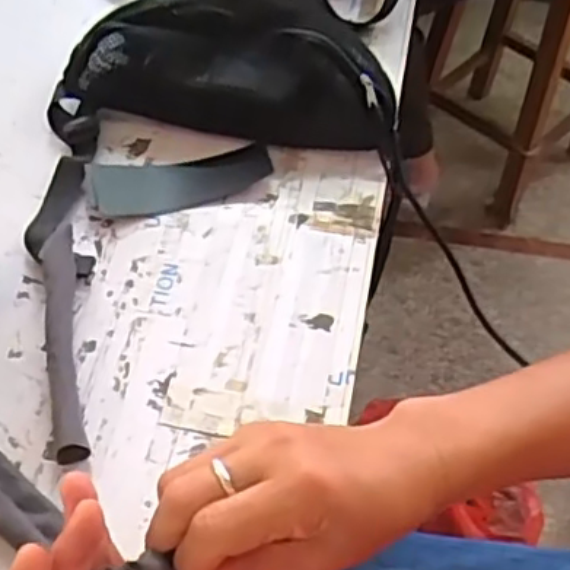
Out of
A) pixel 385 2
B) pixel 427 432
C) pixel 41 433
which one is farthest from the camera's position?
pixel 385 2

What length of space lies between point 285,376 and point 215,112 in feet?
0.832

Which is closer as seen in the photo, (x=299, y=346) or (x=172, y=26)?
(x=299, y=346)

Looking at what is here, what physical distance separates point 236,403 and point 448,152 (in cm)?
123.8

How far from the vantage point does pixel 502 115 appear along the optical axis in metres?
1.952

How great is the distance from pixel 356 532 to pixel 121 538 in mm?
242

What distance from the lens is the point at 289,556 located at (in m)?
0.332

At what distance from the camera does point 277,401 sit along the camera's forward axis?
57.5 cm

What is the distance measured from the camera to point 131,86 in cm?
71.8

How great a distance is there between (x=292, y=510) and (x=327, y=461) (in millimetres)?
27

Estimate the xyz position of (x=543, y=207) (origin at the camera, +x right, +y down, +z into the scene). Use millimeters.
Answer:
(518, -152, 1720)

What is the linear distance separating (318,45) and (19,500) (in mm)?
423

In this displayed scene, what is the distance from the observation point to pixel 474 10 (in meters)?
1.881

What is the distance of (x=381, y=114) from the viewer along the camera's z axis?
696 mm

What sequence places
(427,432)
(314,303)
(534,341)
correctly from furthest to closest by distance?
1. (534,341)
2. (314,303)
3. (427,432)

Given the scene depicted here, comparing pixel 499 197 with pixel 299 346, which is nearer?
pixel 299 346

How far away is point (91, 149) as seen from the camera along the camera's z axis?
70.3 cm

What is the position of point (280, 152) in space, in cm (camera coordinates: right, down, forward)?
(-0.5, -11.2, 71.3)

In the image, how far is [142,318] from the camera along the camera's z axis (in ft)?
2.017

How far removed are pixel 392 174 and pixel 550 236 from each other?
41.34 inches

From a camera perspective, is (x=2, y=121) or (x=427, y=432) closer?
(x=427, y=432)

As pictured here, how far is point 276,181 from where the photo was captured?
69.4cm

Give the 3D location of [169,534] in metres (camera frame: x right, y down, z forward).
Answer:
(-0.047, 0.102, 0.325)
